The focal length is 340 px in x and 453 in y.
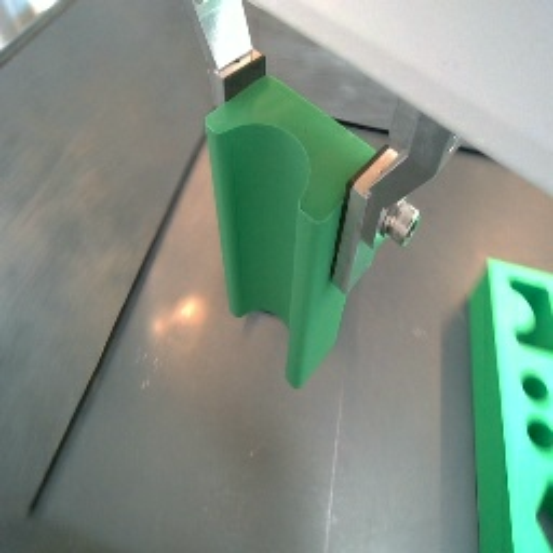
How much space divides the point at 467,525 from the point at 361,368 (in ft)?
0.437

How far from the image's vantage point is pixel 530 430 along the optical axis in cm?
29.0

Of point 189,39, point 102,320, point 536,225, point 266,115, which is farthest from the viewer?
point 189,39

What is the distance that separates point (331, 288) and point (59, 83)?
1.293ft

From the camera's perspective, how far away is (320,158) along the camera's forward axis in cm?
12.4

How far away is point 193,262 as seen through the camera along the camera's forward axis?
0.420m

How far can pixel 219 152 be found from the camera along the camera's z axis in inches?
5.36

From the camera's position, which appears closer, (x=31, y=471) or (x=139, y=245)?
(x=31, y=471)

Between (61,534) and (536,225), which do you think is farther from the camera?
(536,225)

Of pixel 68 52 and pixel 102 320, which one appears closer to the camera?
pixel 102 320

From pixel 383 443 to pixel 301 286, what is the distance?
237 millimetres

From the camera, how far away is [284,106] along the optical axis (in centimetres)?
13.7

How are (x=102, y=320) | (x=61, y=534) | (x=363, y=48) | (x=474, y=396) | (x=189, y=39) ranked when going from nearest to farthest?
1. (x=363, y=48)
2. (x=61, y=534)
3. (x=474, y=396)
4. (x=102, y=320)
5. (x=189, y=39)

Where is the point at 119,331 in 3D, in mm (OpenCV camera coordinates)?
(-167, 44, 375)

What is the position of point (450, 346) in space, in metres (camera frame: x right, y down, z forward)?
(0.196, 0.055, 0.365)

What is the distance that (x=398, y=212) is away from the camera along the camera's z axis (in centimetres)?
10.9

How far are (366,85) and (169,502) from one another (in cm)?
50.5

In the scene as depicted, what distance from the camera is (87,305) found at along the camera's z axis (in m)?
0.353

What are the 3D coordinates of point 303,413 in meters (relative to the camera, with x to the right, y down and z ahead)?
(0.033, 0.100, 0.333)

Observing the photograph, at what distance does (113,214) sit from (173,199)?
9.4cm

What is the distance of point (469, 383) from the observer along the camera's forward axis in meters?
0.346

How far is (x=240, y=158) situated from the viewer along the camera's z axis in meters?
0.142

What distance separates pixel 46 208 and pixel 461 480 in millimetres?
449
